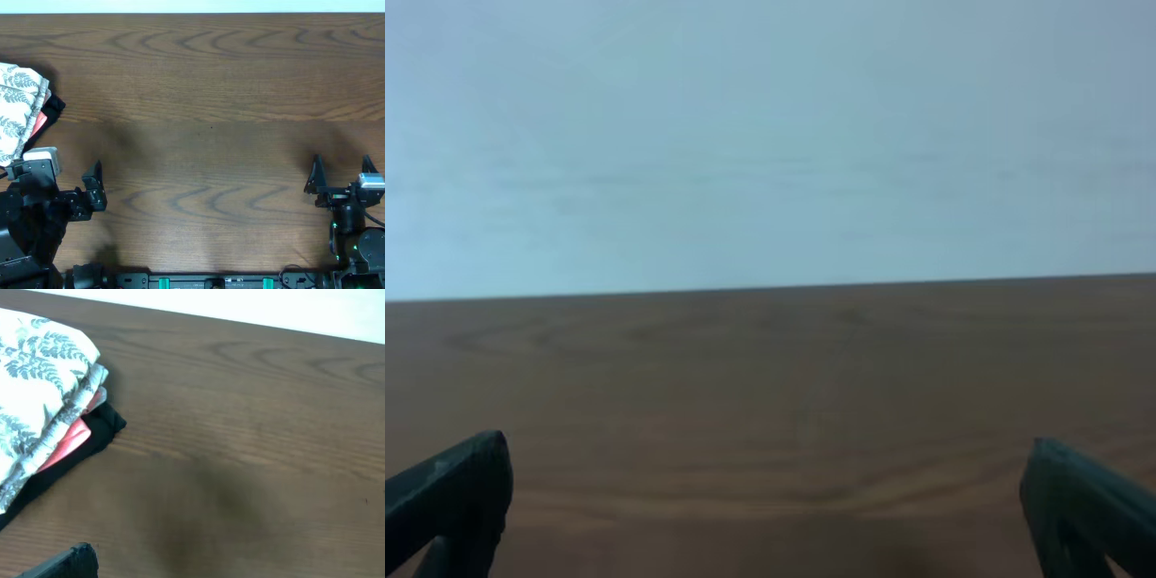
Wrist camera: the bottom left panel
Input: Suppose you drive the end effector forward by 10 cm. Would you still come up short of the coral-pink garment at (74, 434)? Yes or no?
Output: Yes
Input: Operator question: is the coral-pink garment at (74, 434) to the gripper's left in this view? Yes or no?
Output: Yes
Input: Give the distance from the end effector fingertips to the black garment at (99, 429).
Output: 13.8 in
